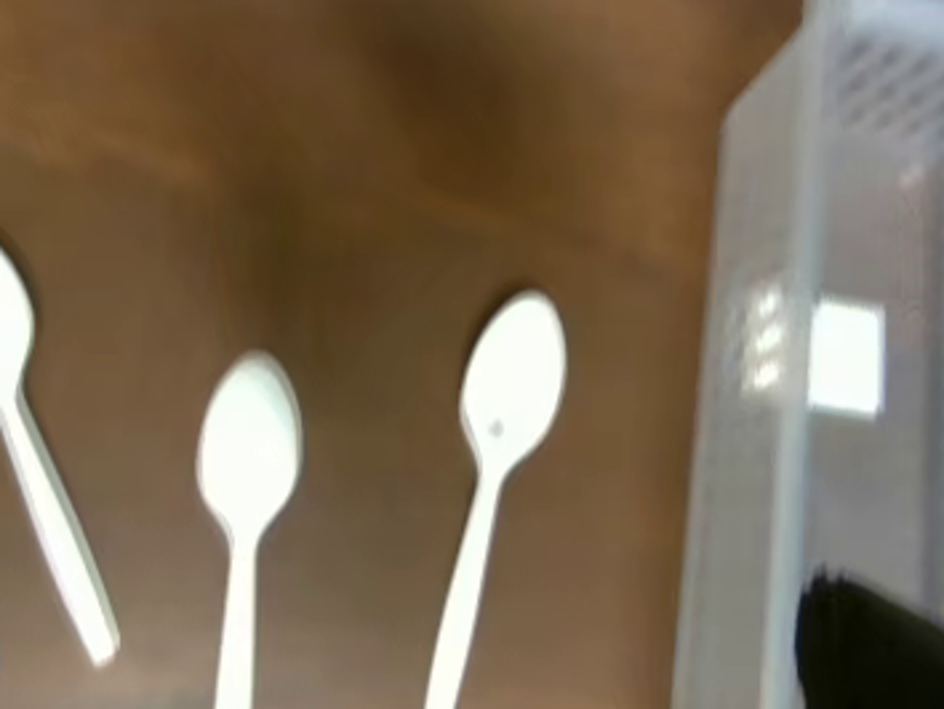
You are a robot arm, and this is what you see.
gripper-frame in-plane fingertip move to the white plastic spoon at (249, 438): 2.0 inches left, 4.5 inches down
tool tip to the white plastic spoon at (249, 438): 9.4 inches
